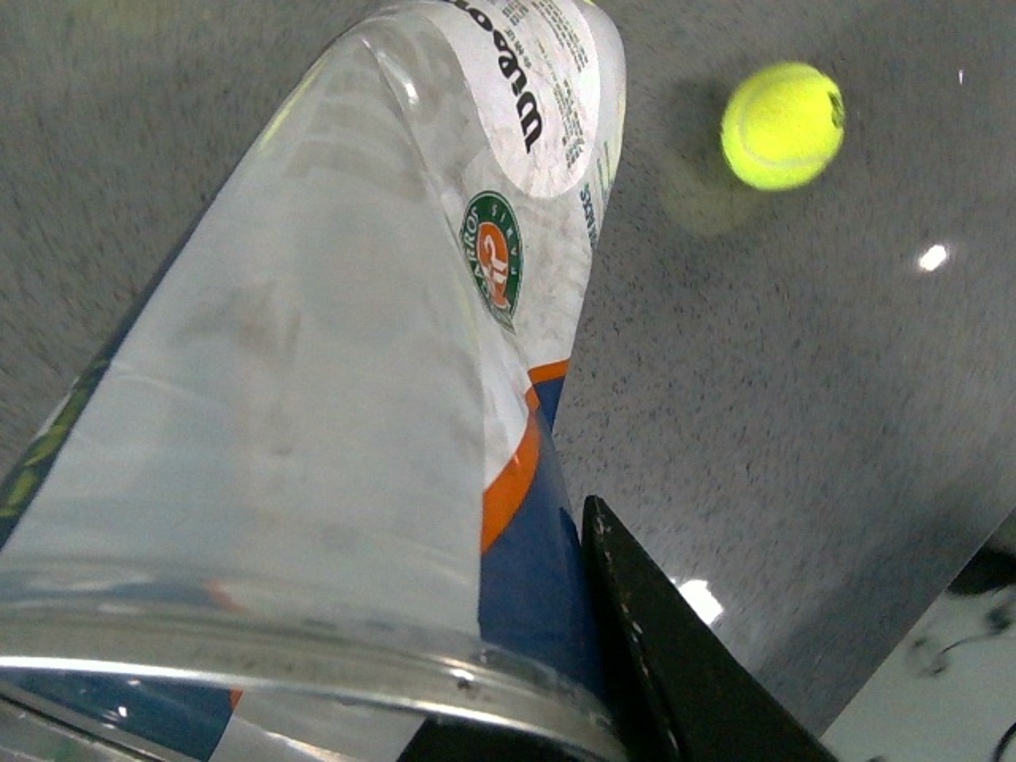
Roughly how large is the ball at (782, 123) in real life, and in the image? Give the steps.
Real size ≈ 6.8 cm
Endpoints: (782, 64), (782, 189)
Size in the image = 189 - 64 = 125 px
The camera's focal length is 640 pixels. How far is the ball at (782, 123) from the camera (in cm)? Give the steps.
Depth = focal length · real size / size in the image = 640 · 6.8 / 125 = 34.8 cm
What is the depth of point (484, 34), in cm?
13.4
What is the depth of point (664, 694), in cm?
6.3
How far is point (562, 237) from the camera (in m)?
0.149
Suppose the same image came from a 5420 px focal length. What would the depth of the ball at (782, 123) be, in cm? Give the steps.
Depth = focal length · real size / size in the image = 5420 · 6.8 / 125 = 294.8 cm
